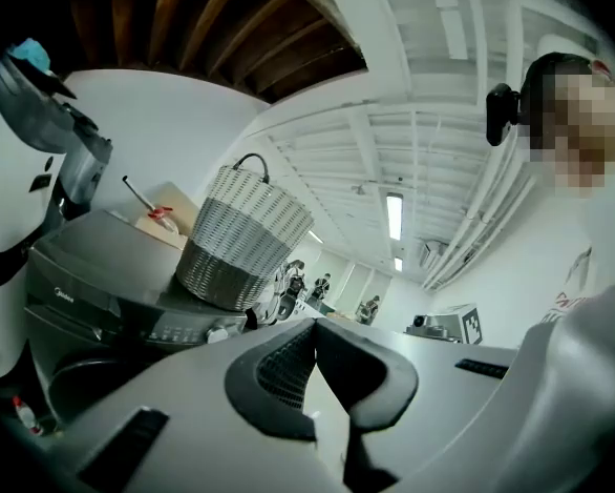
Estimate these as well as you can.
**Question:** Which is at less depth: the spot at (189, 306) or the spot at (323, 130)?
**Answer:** the spot at (189, 306)

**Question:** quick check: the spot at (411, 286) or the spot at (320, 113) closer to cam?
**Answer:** the spot at (320, 113)

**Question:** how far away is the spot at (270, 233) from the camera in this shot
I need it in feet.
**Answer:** 1.6ft

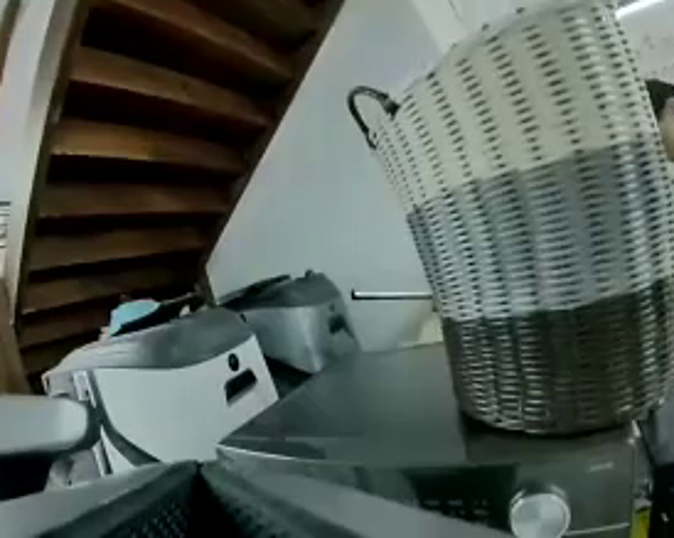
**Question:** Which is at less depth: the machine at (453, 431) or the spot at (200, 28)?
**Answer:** the machine at (453, 431)

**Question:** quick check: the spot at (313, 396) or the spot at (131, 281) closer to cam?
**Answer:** the spot at (313, 396)

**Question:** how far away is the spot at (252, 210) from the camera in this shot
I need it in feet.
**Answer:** 6.9ft

